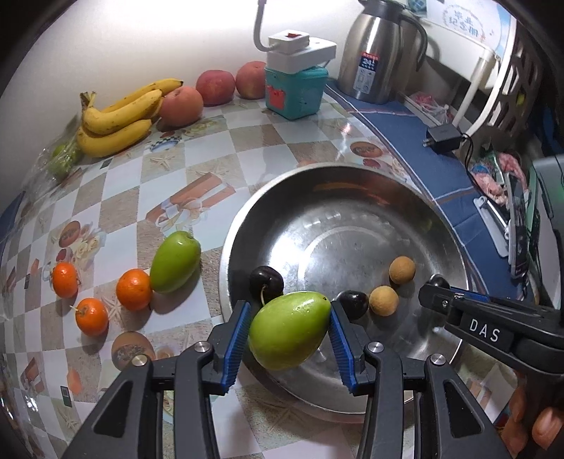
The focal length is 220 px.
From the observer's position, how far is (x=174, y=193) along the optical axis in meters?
0.22

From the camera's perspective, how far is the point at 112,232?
0.20 m

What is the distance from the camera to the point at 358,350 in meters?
0.07

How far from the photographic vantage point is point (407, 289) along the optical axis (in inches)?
7.42

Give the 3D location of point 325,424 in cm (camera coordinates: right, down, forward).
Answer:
(3.2, 14.2, 13.1)

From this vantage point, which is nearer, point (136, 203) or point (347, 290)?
point (347, 290)

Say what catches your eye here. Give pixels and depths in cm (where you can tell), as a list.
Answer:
- checkered tablecloth (123, 197): 21.6 cm
- steel bowl (352, 197): 22.5 cm
- green fruit (288, 328): 9.7 cm
- teal box (294, 94): 25.7 cm
- others (65, 278)
- steel kettle (379, 59)

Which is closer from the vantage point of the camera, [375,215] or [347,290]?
[347,290]

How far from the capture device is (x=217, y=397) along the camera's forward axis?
5.40 inches

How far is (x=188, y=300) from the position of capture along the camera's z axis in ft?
0.56

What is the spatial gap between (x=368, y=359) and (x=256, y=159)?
0.796 ft

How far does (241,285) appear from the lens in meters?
0.16

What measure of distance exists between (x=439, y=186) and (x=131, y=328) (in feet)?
1.42

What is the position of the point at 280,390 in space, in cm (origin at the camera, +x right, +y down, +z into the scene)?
(-0.4, 9.0, 11.8)

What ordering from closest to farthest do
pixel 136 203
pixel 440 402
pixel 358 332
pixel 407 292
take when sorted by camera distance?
pixel 440 402
pixel 358 332
pixel 407 292
pixel 136 203

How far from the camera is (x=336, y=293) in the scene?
18.4 cm

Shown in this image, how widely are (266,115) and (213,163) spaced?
5.44 inches

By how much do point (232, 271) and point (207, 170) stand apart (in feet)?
0.48
